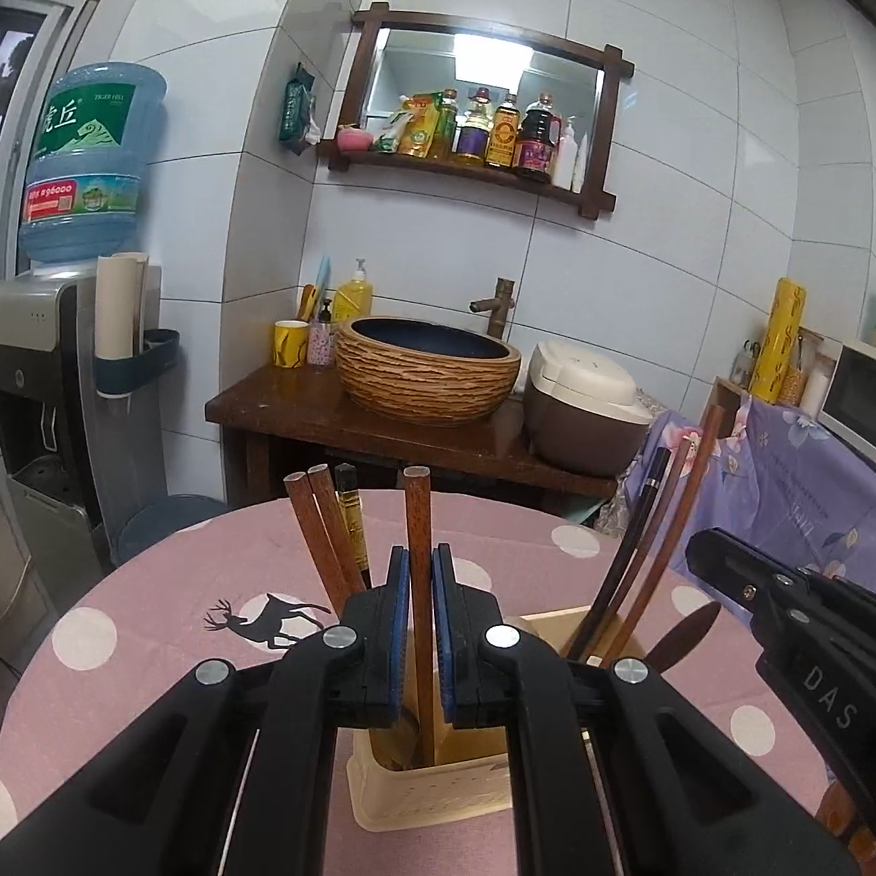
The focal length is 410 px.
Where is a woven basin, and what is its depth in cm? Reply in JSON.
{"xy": [427, 371], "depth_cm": 68.2}
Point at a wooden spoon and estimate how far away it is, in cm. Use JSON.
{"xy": [686, 634], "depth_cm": 14.4}
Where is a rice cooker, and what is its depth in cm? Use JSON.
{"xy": [582, 412], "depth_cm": 62.9}
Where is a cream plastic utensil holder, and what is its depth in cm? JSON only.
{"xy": [434, 789], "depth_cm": 12.6}
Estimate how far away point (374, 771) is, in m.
0.11
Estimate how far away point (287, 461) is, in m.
0.83
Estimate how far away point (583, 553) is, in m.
0.49
